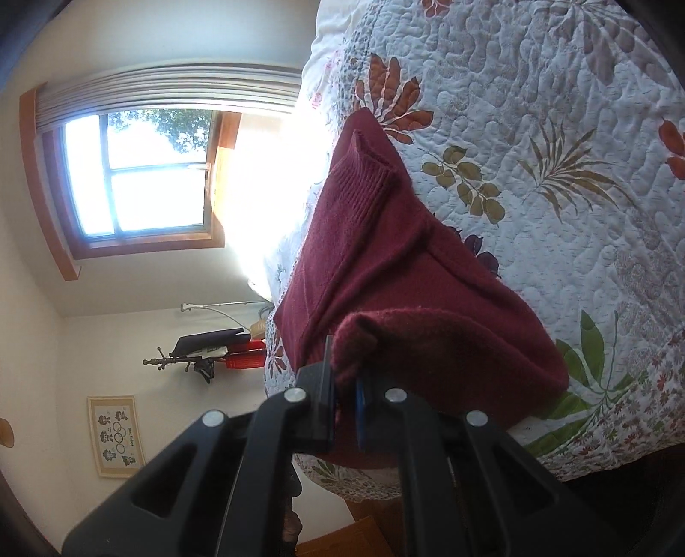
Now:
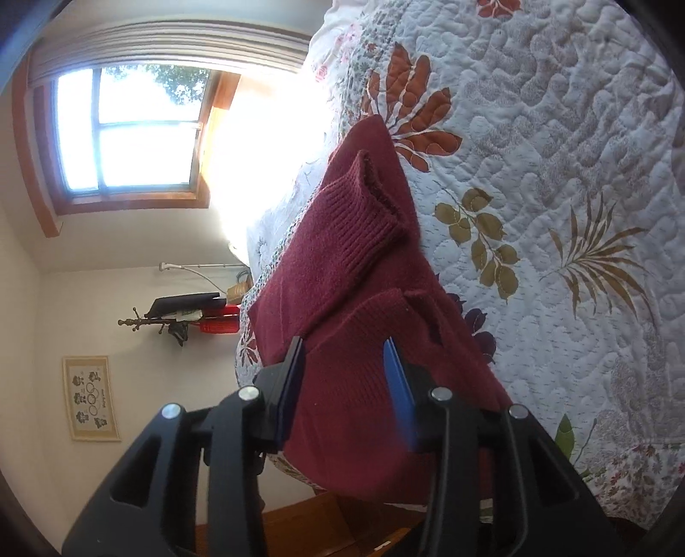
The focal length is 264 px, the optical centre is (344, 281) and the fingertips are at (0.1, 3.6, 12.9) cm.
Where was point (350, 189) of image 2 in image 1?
[351, 160]
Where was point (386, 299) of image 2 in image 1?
[394, 238]
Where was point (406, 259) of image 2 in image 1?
[403, 200]
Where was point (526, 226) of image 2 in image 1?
[499, 163]
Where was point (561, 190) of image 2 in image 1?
[519, 127]
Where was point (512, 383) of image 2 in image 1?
[522, 291]
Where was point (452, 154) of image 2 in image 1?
[428, 125]
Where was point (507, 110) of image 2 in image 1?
[462, 81]
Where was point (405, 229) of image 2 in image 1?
[397, 173]
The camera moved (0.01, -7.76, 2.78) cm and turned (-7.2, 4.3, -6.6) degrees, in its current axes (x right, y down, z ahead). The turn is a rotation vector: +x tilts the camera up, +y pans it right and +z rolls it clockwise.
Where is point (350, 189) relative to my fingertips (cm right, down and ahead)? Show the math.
Same point in image 1: (351, 160)
Lens distortion: too large to triangulate
Depth: about 20.8 cm
Right of the camera: about 0.5 cm
Down from the camera: about -7.6 cm
From the fingertips = (right, down, depth) - fingertips = (0.5, -7.6, 20.8) - (0.1, 3.6, 12.9) = (0.4, -11.2, 7.9) cm
If I closed now, would that point be between the fingertips? no
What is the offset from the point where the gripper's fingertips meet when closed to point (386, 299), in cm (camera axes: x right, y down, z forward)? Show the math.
Same point in image 1: (394, 238)
Lens distortion: small
With the camera's turn undone = (394, 238) rotated by (7.2, -4.3, 6.6) degrees = (381, 209)
Disparity in y = 209 - 299 = -90 px
Pixels from centre = 209 - 281 = -72 px
Depth = (focal length * move down - pixels from centre * move ahead) / disparity = (264 * (-7.76) - (-72) * 2.78) / (-90) = (-2048.64 - (-200.16)) / (-90) = -1848.48 / (-90) = 20.5 cm
Right of the camera = (x - centre x) * depth / focal length = (386 - 344) * 20.5 / 264 = 3.3 cm
Down from the camera = (y - centre y) * depth / focal length = (299 - 281) * 20.5 / 264 = 1.4 cm
From the fingertips = (right, down, depth) - fingertips = (3.3, 1.4, 20.5) - (0.1, 3.6, 12.9) = (3.2, -2.2, 7.6) cm
If I closed now, would that point be between the fingertips? no
